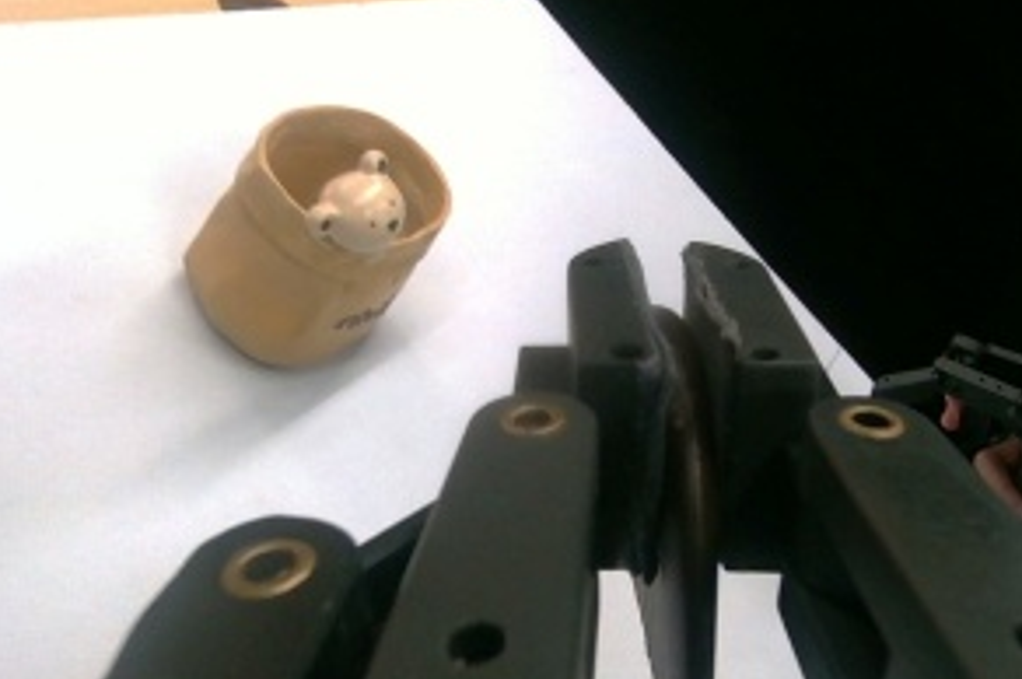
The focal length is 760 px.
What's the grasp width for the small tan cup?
about 6.8 cm
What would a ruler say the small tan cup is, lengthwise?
about 10.5 cm
